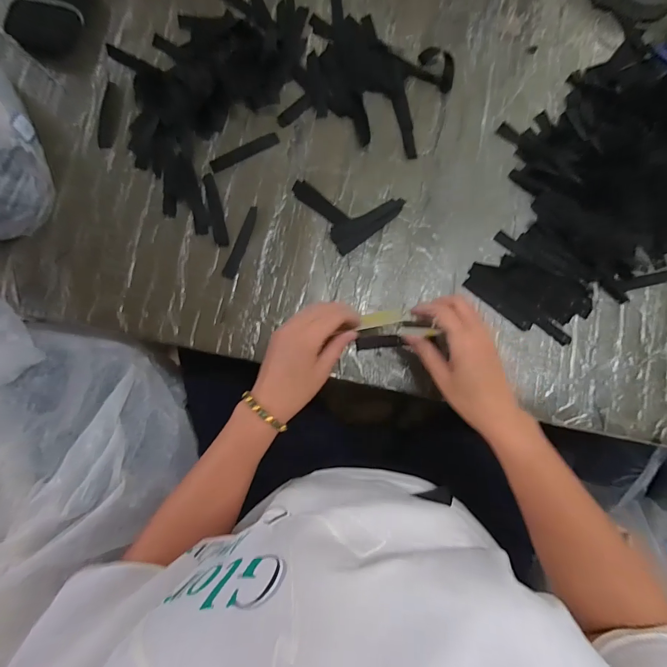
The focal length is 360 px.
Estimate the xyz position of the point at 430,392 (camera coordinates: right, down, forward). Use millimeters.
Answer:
(111, 67, 405)

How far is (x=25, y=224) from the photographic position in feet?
1.375

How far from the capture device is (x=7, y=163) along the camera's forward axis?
39.4cm

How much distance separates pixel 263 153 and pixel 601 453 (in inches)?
23.91

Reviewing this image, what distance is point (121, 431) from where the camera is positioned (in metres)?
0.398

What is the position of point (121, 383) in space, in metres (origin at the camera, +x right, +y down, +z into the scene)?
(-0.247, 0.058, 0.416)

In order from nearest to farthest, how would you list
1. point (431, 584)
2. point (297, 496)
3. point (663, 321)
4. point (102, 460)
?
point (431, 584) < point (297, 496) < point (102, 460) < point (663, 321)

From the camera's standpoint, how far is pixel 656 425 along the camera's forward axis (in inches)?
15.77

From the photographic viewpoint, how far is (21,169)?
400 millimetres

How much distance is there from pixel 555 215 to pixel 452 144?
0.154 m

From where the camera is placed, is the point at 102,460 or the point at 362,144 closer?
the point at 102,460

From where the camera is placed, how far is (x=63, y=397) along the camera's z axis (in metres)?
0.416

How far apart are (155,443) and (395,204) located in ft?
1.328

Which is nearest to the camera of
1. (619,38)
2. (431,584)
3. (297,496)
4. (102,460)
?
(431,584)

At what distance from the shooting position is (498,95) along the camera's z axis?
46.3 centimetres

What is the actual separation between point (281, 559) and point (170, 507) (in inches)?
6.99

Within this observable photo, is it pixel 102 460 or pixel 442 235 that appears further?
pixel 442 235

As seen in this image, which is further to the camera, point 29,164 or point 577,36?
point 577,36

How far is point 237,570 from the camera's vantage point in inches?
8.20

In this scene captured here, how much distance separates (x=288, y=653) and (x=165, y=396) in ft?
1.153

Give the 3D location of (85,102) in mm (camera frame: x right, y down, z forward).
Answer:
(-311, -289, 446)

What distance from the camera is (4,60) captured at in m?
0.451

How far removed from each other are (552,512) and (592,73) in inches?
20.97
